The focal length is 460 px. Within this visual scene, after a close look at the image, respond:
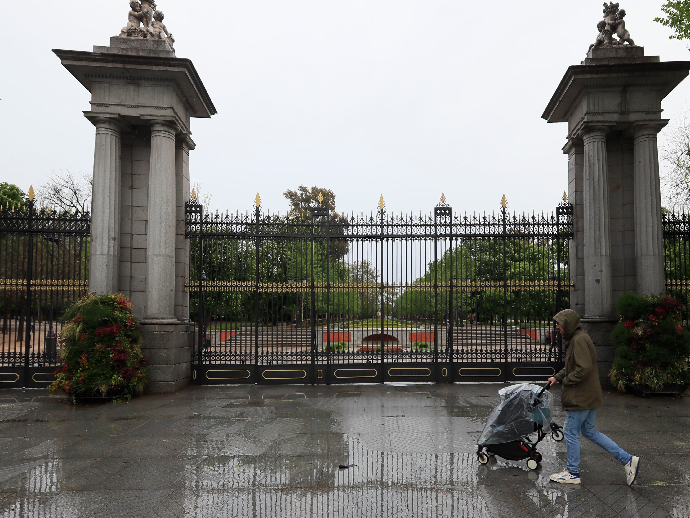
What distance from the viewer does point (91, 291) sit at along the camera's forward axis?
10487 millimetres

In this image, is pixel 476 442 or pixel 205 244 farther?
pixel 205 244

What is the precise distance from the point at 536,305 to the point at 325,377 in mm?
5782

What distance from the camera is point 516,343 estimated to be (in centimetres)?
1186

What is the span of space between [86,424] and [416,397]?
6.28 meters

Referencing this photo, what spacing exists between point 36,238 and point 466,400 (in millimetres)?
10947

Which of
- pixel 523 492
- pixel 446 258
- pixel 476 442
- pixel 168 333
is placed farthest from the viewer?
pixel 446 258

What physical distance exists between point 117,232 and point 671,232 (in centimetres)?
1361

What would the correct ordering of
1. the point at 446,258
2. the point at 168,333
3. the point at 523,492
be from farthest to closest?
1. the point at 446,258
2. the point at 168,333
3. the point at 523,492

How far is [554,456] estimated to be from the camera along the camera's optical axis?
6.02 meters

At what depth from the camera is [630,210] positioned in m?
11.5

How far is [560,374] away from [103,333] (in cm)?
851

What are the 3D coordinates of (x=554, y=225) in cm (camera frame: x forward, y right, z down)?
(1203, 541, -87)

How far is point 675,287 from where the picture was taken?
11.5 m

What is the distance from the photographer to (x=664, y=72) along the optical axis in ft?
35.2

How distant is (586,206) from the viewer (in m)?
11.2

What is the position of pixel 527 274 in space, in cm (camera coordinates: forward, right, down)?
(1585, 624, 54)

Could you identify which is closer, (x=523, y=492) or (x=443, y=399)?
(x=523, y=492)

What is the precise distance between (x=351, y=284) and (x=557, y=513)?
795cm

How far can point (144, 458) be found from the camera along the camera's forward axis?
19.7ft

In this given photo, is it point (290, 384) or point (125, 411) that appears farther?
point (290, 384)

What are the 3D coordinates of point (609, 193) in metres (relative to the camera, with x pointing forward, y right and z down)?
(11.74, 6.68, -1.66)

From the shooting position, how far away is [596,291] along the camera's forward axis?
10.9 m
